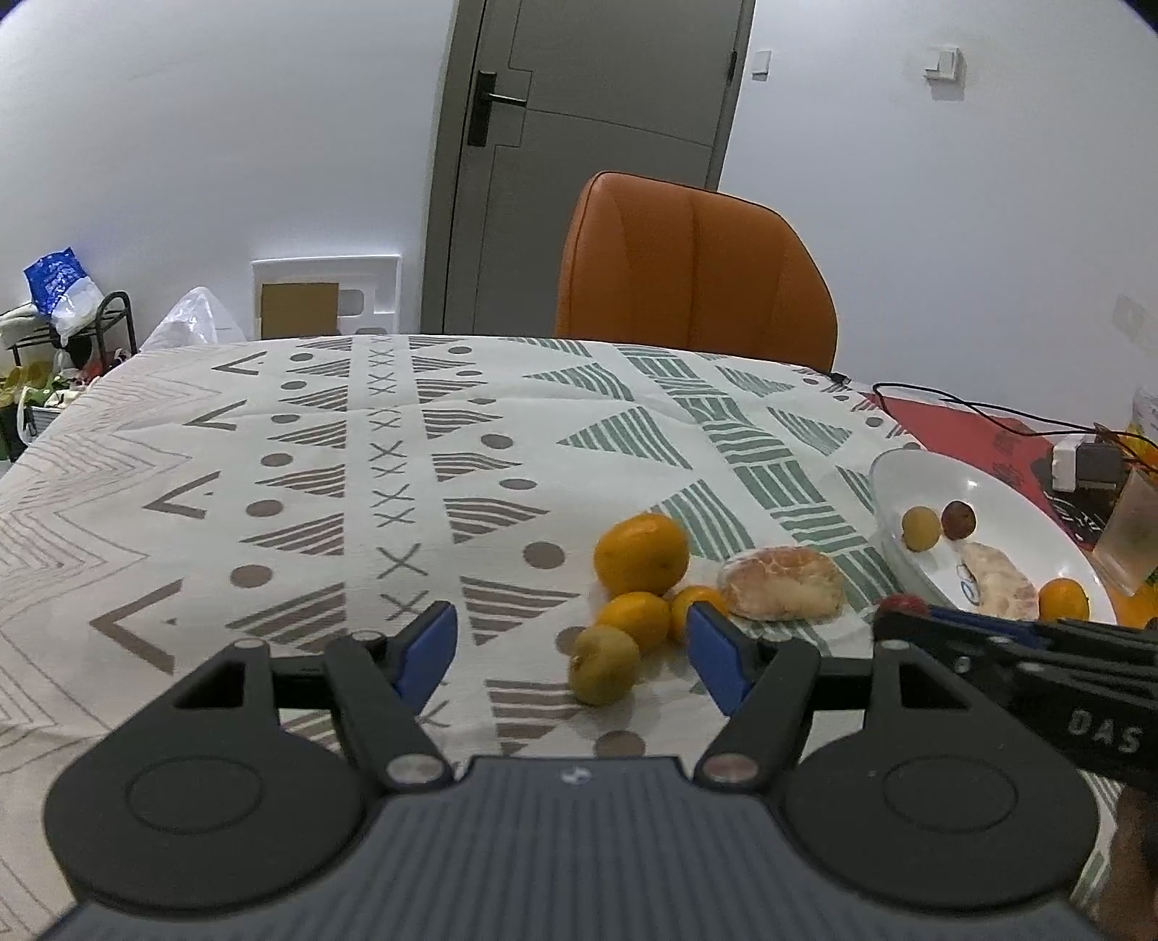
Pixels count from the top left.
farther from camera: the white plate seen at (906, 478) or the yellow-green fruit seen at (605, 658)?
The white plate, by depth.
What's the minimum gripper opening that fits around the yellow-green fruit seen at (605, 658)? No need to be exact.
I'd put it at 2 centimeters.
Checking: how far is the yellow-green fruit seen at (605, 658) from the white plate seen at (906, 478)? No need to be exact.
They're about 25 centimeters apart.
